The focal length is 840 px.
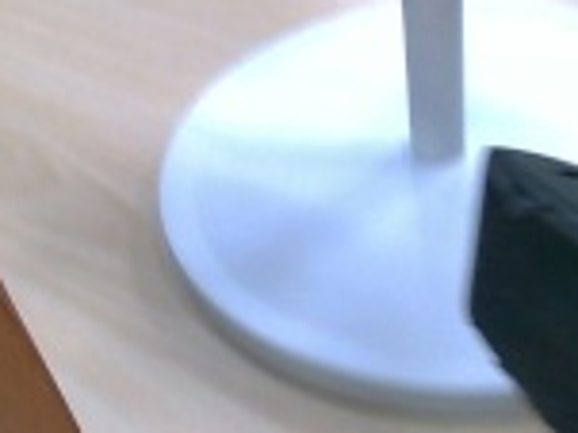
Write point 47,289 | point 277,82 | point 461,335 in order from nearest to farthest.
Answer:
1. point 461,335
2. point 47,289
3. point 277,82

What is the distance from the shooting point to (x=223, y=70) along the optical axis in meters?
0.392

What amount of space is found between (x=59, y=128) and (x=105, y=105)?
0.98 inches

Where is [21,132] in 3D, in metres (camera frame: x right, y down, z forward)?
(-0.126, -0.039, 0.377)

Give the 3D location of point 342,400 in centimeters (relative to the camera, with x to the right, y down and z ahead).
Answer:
(1.4, 5.3, 25.5)

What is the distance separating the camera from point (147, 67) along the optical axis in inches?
15.88

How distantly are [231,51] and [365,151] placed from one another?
116mm

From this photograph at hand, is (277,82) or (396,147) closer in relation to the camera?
(396,147)

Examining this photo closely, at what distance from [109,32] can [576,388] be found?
391 millimetres

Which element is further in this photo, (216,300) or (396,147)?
(396,147)

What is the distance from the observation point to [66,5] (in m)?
0.467

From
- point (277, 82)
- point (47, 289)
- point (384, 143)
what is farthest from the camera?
point (277, 82)

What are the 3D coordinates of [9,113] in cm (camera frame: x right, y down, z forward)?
(-13.7, -5.1, 39.1)

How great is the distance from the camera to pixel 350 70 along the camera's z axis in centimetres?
35.6

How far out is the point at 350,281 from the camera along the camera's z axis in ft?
0.898

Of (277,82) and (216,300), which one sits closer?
(216,300)

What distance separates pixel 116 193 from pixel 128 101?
6.7 centimetres

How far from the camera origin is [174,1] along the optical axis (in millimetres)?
450

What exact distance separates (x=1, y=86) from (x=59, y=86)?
0.112 ft

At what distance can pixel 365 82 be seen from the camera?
0.349 meters

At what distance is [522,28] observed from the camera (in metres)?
0.362

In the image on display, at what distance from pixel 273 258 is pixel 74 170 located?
11.4 cm

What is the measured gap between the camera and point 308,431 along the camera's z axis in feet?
0.816
